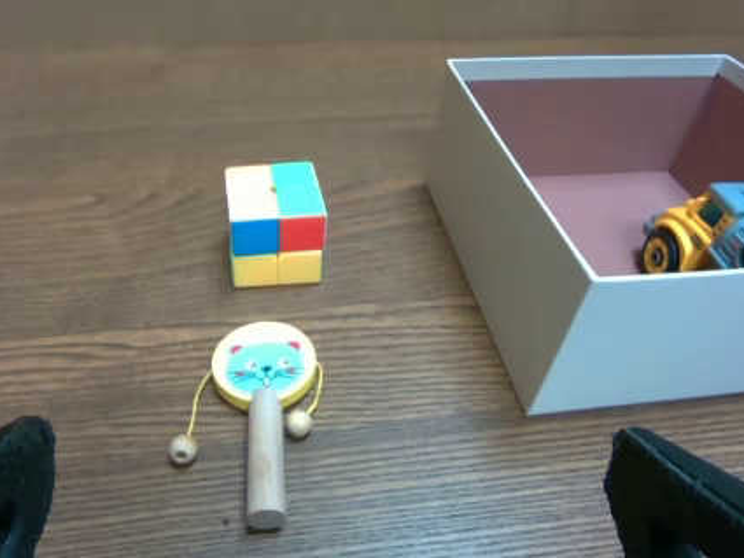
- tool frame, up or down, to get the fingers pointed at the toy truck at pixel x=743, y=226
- Down.
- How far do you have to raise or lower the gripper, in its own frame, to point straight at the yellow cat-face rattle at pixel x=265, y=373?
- Down by 9.9 cm.
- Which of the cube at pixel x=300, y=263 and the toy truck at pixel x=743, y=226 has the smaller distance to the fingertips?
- The cube.
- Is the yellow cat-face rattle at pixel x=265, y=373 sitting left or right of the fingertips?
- Left.
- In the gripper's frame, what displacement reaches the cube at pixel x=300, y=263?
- Left by 1.8 cm, then down by 7.4 cm, then forward by 20.5 cm.
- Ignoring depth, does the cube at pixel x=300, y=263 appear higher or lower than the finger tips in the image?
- Higher.
